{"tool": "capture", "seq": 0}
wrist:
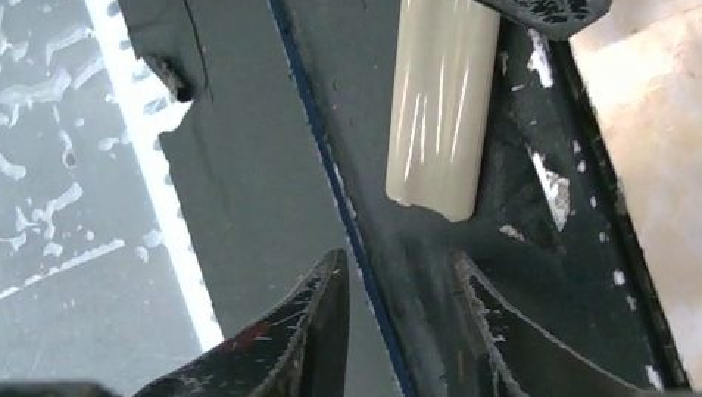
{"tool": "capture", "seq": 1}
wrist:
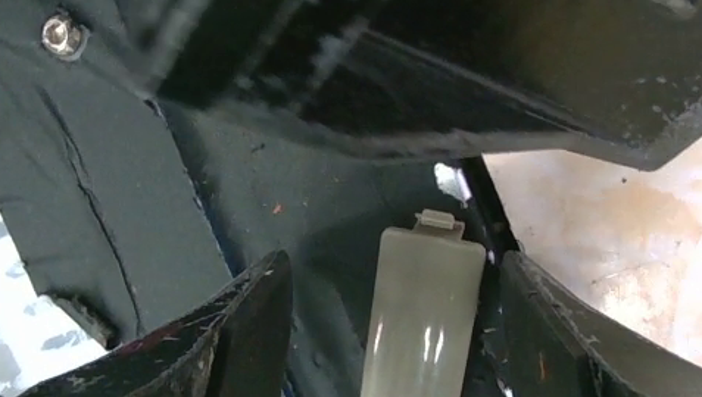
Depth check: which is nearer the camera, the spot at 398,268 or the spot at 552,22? the spot at 552,22
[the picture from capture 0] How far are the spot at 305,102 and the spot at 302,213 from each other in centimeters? 2.9 centimeters
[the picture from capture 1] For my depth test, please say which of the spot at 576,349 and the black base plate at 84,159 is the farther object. the black base plate at 84,159
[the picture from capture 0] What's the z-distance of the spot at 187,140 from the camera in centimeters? 18.8 centimeters
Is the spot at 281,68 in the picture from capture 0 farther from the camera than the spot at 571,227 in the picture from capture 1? yes
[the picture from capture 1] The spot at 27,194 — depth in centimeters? 16.7 centimeters
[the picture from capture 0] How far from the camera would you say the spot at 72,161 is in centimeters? 21.6 centimeters
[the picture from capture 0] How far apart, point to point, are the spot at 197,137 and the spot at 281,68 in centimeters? 3.5 centimeters
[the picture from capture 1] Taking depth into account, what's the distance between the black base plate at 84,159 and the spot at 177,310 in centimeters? 4.4 centimeters
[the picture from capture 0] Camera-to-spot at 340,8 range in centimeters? 16.0 centimeters
